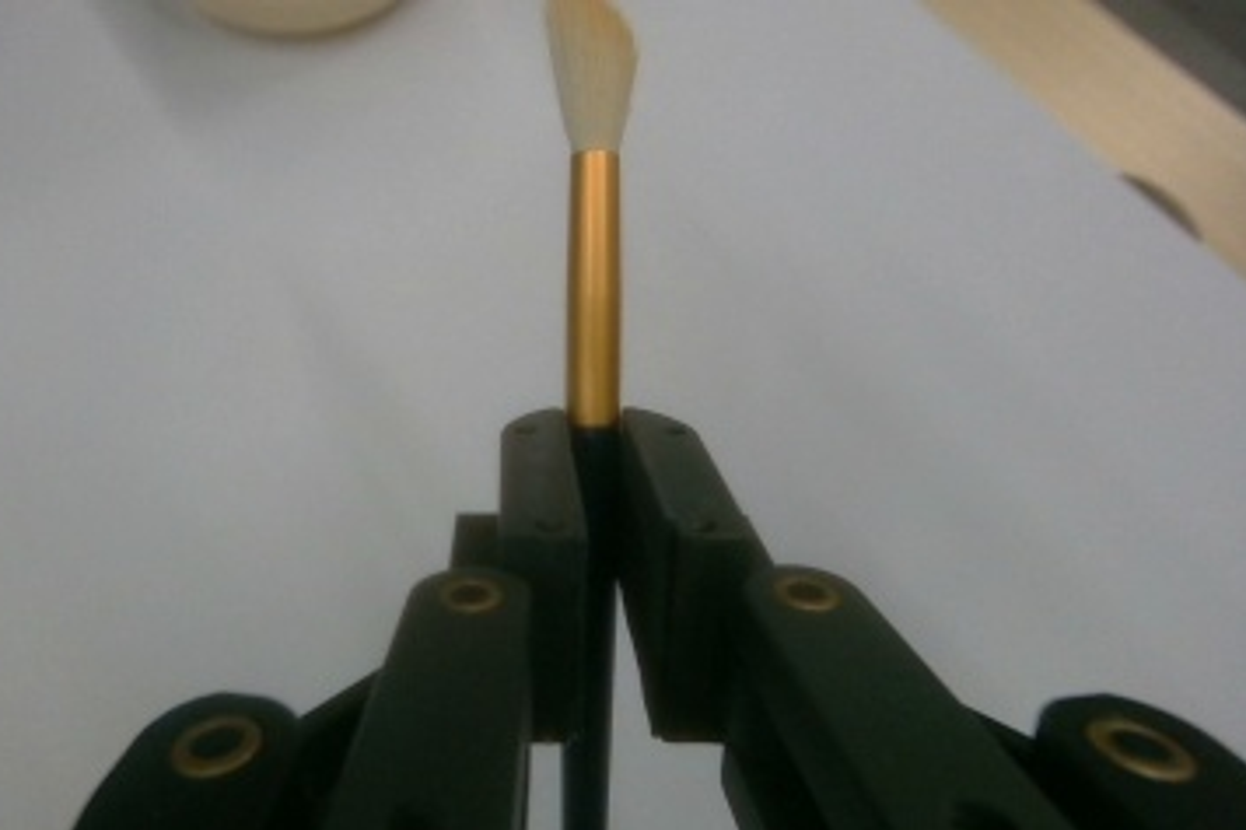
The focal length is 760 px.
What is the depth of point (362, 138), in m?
0.24
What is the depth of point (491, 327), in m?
0.22
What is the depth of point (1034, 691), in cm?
18.8
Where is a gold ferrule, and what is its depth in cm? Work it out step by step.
Position in the image: (596, 166)
Endpoints: (595, 152), (595, 425)
Size in pixels = 425 - 152 = 273 px
Actual size ~ 3.0 cm
Depth = focal length * actual size / size in pixels = 760 * 3.0 / 273 = 8.4 cm
